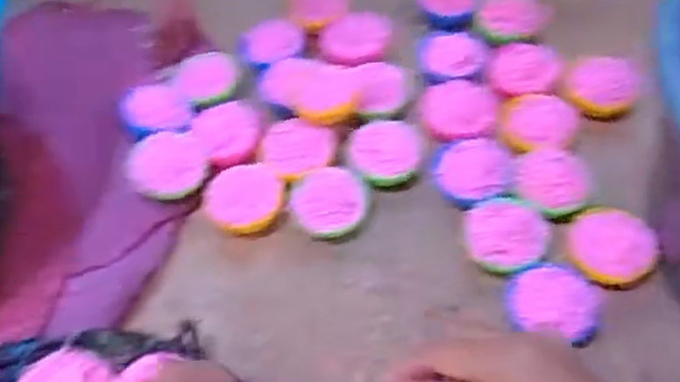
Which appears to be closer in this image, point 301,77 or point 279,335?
point 279,335

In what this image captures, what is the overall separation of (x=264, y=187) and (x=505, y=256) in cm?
19.4

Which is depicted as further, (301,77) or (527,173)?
(301,77)

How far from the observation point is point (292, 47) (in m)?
0.657

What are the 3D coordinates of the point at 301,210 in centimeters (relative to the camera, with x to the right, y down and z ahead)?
(-3.0, 1.5, 53.0)

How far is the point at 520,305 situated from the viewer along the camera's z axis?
479 mm

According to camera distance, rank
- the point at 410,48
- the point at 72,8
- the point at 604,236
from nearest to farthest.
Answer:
the point at 604,236 < the point at 410,48 < the point at 72,8

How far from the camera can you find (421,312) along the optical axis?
499mm

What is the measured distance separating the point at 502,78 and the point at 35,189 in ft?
1.339

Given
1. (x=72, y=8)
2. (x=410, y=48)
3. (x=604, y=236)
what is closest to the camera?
(x=604, y=236)

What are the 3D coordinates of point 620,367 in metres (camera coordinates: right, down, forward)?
(0.190, 0.120, 0.467)

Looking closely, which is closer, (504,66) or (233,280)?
(233,280)

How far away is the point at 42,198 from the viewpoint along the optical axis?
56.7 cm

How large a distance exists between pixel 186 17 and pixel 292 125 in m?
0.195

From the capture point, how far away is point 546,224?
0.514m

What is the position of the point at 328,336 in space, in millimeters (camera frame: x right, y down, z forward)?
(-9, 106, 502)

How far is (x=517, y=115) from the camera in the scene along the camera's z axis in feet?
1.915

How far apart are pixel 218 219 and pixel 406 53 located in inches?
8.98

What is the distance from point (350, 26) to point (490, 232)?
0.836 ft

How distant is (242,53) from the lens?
656 millimetres

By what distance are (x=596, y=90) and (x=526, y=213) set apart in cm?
14.8

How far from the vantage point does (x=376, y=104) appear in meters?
0.591

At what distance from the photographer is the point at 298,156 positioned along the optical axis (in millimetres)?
558
